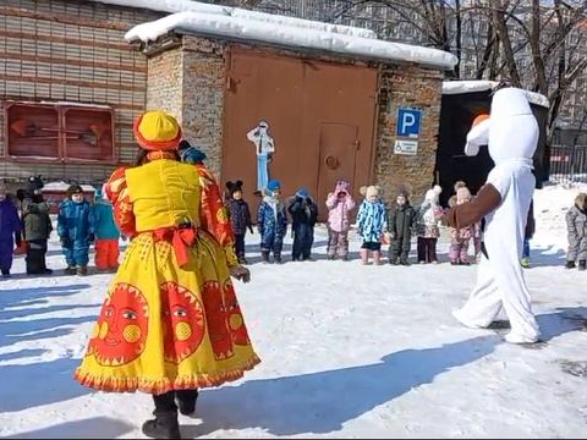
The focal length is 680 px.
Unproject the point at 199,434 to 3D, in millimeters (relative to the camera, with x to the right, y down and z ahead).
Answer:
(-499, 1147, 3640)

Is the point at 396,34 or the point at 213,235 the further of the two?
the point at 396,34

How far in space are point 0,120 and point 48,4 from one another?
2.40 metres

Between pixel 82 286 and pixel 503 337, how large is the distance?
4.58 metres

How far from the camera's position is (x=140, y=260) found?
3.46 m

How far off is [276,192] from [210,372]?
6873 millimetres

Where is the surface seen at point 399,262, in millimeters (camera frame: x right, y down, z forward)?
(1620, 646, 10289)

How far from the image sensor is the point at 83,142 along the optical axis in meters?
13.7

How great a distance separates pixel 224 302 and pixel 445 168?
13763 mm

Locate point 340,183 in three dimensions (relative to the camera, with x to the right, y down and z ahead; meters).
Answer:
(0.73, -0.56, 10.47)

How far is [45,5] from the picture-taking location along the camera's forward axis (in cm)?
1316

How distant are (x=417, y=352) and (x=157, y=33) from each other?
9.25 metres

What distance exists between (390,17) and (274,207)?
16329mm

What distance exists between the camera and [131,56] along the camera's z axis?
13.9 m

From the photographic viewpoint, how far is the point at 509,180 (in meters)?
5.74

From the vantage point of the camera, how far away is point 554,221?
46.3 feet

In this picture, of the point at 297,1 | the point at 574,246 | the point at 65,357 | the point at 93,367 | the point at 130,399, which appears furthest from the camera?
the point at 297,1

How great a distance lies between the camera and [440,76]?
14666 mm

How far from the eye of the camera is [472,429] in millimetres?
3873

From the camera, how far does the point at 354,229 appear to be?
1372cm

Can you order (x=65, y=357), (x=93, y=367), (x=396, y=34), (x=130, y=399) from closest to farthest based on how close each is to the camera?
(x=93, y=367), (x=130, y=399), (x=65, y=357), (x=396, y=34)

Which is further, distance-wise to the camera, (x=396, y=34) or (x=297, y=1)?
(x=297, y=1)
